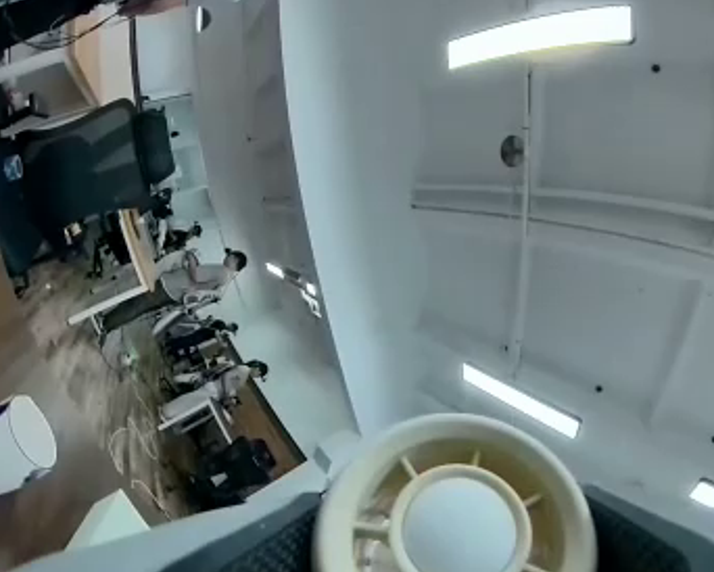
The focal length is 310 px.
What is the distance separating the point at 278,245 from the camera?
6.21 m

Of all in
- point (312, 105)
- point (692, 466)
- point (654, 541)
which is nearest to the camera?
point (654, 541)

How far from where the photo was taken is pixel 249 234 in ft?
20.24

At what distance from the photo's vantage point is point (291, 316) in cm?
623.3

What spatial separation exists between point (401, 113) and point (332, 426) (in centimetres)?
389.4

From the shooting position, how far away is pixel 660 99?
138.0 cm

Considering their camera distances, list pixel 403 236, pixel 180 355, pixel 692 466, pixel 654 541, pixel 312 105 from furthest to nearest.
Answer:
pixel 180 355
pixel 403 236
pixel 312 105
pixel 692 466
pixel 654 541

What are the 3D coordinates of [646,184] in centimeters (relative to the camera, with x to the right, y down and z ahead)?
(194.5, -81.9, 160.8)

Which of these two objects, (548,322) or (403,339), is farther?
(403,339)

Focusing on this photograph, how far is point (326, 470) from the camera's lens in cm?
343.7

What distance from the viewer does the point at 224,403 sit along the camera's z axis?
3.94 m

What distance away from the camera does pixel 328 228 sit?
10.120 feet

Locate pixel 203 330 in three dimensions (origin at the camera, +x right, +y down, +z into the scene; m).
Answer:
(-2.626, 0.692, 5.337)

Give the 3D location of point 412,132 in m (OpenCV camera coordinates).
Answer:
(0.525, -1.657, 3.260)

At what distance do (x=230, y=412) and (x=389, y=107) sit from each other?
440.9 cm

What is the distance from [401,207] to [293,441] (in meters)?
3.27

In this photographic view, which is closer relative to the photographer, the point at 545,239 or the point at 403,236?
the point at 545,239

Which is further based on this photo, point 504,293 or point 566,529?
point 504,293

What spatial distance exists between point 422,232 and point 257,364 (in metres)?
2.75

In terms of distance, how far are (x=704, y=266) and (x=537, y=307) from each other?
1.48 metres

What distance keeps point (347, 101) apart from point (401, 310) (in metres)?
2.29

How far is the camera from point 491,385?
244.4cm

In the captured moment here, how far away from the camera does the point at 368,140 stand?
3.07 metres
